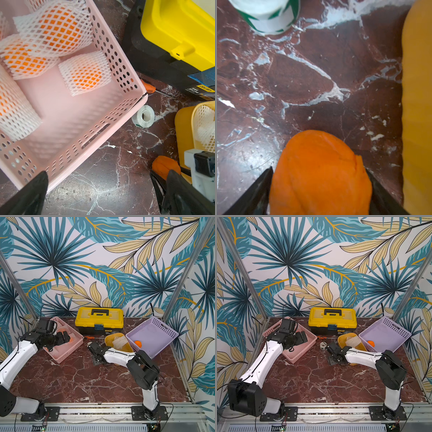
How big is the gap between the gripper tips and the tape roll @ (267, 14)? No need to be exact. Tell me briefly. The distance separating the tape roll @ (267, 14) from the fingertips is 116 mm.
